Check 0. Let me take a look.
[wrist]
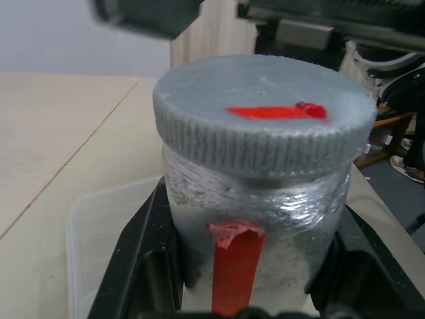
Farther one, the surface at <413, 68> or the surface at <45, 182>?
The surface at <45, 182>
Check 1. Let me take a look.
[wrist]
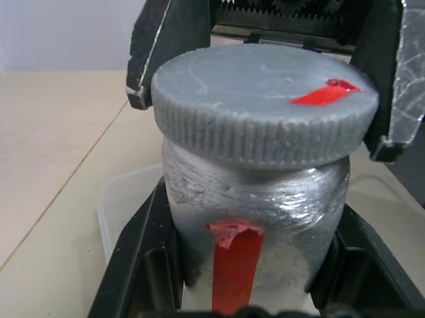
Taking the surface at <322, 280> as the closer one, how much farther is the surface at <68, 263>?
14.4 centimeters
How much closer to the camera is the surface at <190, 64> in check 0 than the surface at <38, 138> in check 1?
30.2 centimeters
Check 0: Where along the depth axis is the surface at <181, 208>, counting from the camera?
6.0 centimeters
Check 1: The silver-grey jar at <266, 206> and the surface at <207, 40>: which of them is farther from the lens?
The surface at <207, 40>
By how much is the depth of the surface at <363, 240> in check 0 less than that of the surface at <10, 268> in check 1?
14.6 centimeters
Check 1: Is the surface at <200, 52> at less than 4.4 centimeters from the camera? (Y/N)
N
